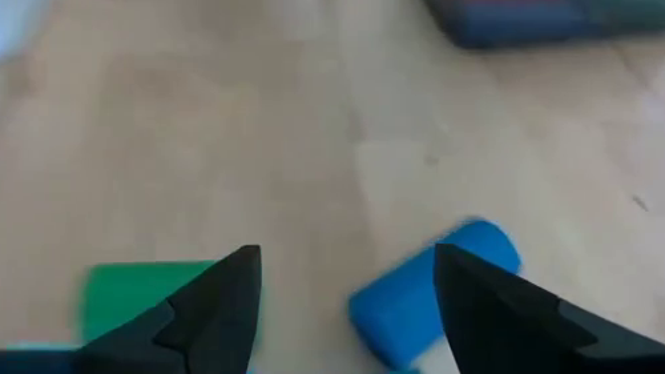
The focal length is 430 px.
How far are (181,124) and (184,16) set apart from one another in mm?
100

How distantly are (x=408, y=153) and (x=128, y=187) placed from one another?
139mm

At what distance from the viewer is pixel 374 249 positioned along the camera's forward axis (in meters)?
0.189

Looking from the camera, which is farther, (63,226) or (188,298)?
(63,226)

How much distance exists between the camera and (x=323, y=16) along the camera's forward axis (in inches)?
11.40

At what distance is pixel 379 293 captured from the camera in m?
0.150

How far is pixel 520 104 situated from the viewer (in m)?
0.250

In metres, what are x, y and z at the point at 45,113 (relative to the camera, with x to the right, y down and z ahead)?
(-0.155, -0.040, 0.222)

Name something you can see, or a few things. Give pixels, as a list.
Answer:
- green block (145, 298)
- blue cylinder (428, 297)

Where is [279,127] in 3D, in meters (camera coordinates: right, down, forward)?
(-0.028, -0.032, 0.227)

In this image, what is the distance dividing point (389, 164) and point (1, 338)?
180 millimetres

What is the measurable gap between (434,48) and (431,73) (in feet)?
0.084

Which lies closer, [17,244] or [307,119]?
[17,244]

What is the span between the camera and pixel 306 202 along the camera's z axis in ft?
0.658

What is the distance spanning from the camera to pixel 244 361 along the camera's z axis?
0.284ft

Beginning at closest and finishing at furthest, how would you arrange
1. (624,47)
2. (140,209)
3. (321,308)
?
(321,308) < (140,209) < (624,47)

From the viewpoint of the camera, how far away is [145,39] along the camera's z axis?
264mm

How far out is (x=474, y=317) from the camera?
0.280ft
